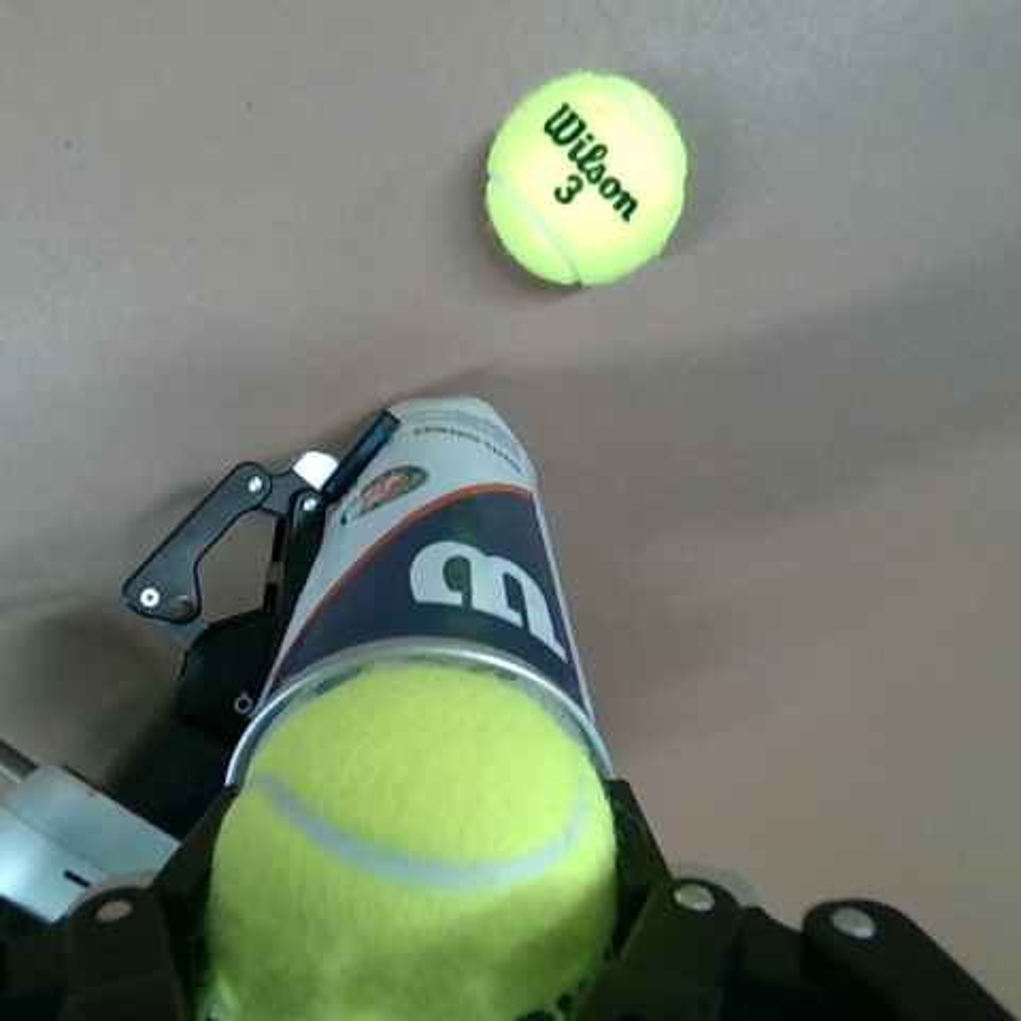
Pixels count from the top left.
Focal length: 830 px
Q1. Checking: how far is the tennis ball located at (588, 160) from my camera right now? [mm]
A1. 260 millimetres

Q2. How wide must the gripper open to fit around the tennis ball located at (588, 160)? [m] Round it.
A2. 0.06 metres

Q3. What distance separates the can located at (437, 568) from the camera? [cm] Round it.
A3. 17 centimetres

